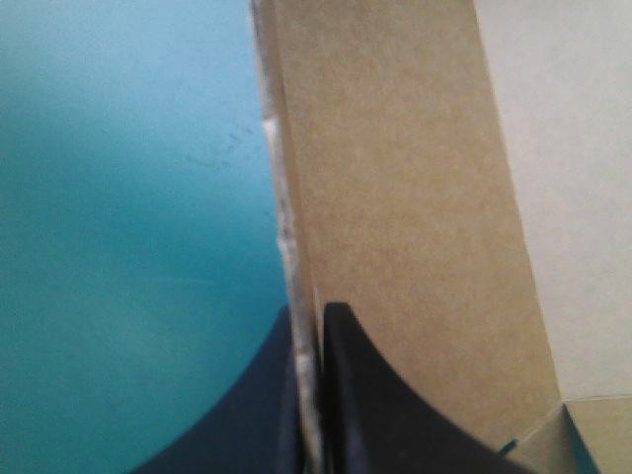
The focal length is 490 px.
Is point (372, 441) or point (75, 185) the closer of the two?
point (372, 441)

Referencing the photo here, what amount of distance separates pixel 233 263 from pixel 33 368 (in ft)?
0.594

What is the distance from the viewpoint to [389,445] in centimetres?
6.3

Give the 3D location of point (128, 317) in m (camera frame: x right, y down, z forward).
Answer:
(-0.132, 0.076, 0.354)

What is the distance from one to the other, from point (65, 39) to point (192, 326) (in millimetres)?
239

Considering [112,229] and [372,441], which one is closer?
[372,441]

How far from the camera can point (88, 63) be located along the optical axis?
1.216 feet

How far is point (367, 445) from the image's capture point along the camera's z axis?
0.063 m

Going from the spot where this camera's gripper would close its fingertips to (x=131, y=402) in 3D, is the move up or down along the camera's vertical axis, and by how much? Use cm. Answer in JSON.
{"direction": "down", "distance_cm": 10.4}

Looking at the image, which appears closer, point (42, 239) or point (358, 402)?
point (358, 402)

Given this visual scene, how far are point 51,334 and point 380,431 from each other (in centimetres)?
37.0

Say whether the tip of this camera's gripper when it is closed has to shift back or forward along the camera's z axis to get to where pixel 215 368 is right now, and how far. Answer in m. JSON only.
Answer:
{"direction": "forward", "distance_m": 0.214}

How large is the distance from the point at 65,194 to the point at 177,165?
9.4cm

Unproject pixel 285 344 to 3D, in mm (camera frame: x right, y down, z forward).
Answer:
(-5, 26, 95)

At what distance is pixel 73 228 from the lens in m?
0.369

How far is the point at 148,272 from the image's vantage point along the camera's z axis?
35.2 cm

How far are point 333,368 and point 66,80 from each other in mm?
364

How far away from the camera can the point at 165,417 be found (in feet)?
1.127

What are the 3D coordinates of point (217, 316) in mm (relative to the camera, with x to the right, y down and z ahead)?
(-65, 71, 336)

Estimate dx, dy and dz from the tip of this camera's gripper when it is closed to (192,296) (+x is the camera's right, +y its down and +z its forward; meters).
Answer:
(-0.085, 0.027, 0.222)

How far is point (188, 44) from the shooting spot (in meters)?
0.352

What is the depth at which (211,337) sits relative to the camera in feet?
1.102

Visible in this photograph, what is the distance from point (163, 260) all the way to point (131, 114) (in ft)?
0.362

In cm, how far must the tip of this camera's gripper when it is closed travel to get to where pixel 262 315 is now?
21.4

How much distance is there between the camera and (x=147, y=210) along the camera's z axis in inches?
13.96
